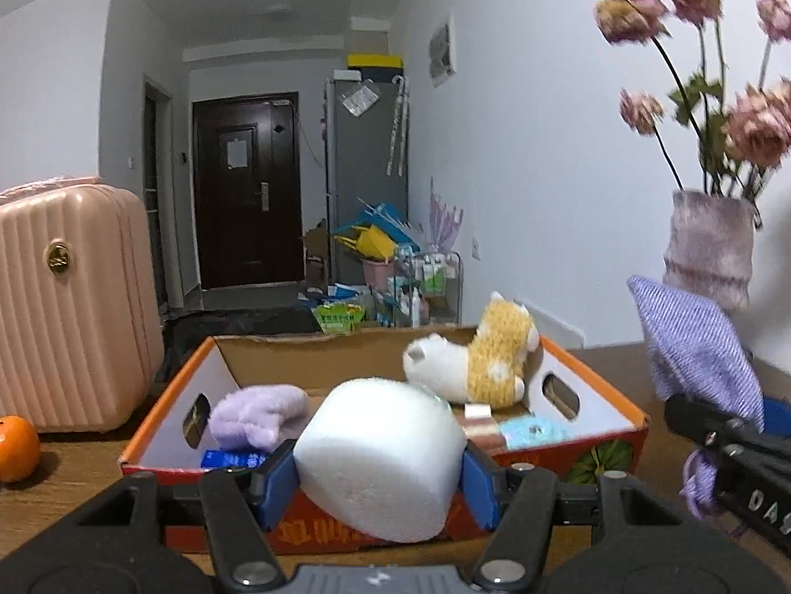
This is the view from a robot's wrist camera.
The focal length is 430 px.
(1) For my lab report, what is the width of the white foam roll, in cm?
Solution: The white foam roll: about 5.0 cm.
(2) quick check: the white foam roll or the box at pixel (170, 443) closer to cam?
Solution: The white foam roll is in front.
